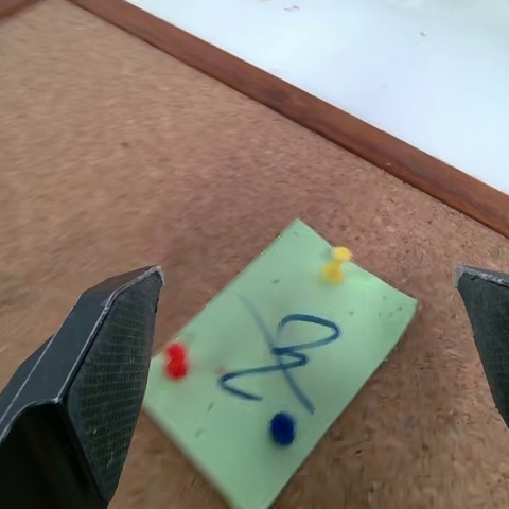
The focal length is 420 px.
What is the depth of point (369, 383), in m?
0.127
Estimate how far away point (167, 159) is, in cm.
16.9
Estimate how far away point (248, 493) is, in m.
0.109
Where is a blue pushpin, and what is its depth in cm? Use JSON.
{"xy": [282, 424], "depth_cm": 11.7}
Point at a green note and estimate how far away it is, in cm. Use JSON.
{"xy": [218, 428], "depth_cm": 11.6}
